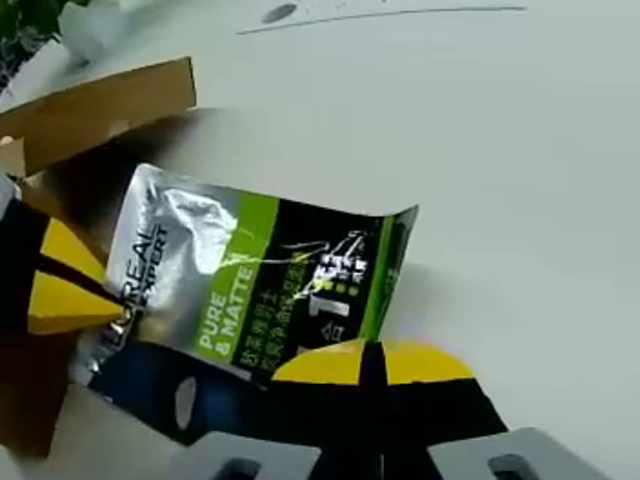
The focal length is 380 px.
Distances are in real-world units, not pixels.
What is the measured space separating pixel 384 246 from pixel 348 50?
0.638 feet

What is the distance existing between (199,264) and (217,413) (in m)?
0.065

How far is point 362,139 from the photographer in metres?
0.212

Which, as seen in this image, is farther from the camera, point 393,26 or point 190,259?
point 393,26

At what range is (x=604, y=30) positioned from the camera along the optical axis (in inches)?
7.41

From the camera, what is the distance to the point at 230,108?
28.1 cm

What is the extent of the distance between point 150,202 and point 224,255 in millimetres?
48

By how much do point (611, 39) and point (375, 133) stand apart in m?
0.188

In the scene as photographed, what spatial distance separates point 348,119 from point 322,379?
17.3 cm

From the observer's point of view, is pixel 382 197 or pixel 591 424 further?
pixel 382 197

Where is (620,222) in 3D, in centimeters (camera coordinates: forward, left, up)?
(13.0, -13.0, 0.2)

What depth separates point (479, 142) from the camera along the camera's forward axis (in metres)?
0.181

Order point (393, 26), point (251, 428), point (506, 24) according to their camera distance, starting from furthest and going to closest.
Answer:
point (393, 26), point (506, 24), point (251, 428)

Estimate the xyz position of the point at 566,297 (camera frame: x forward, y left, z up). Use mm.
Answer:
(127, -95, -26)

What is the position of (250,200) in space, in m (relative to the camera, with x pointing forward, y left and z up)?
(0.165, 0.031, 0.016)

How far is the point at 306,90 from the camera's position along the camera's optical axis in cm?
25.8

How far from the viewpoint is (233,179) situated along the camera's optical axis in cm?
23.3

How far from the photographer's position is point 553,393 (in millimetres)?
112

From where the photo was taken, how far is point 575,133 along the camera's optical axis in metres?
0.160

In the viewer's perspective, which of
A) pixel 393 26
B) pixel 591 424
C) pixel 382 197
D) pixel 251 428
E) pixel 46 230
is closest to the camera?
pixel 251 428

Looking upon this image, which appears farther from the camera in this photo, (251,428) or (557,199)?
(557,199)

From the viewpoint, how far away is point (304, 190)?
8.15 inches

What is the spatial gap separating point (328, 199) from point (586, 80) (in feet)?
0.560
